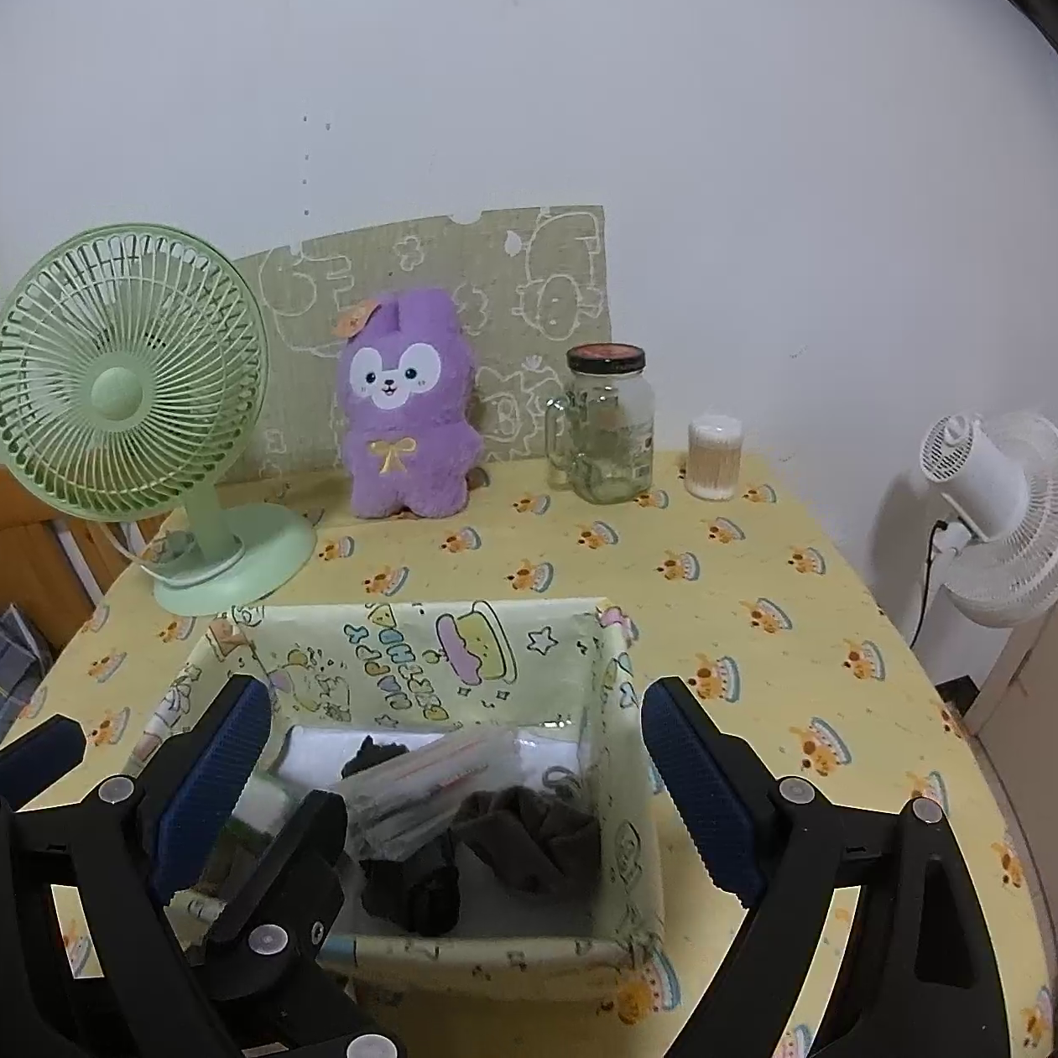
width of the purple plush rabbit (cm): 11.8
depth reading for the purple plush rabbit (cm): 45.7
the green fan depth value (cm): 26.5
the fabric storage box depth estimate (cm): 23.4
